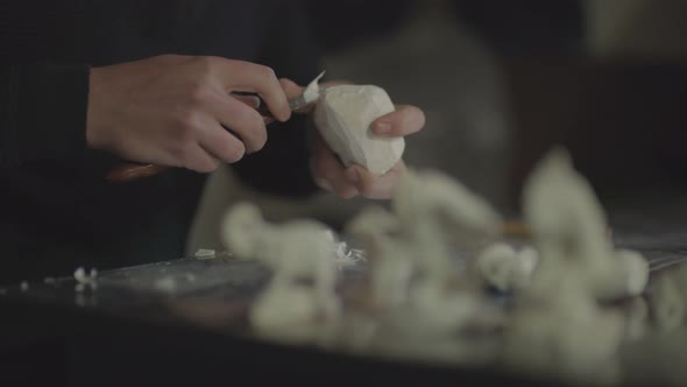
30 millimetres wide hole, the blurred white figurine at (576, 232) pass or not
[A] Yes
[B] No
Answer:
B
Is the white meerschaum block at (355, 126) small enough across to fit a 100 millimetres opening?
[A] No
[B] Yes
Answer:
B
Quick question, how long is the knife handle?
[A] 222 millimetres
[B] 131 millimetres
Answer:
B
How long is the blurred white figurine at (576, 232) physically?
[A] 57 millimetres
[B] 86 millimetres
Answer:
B
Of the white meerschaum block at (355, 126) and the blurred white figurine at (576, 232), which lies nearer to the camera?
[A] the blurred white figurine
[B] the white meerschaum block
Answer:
A
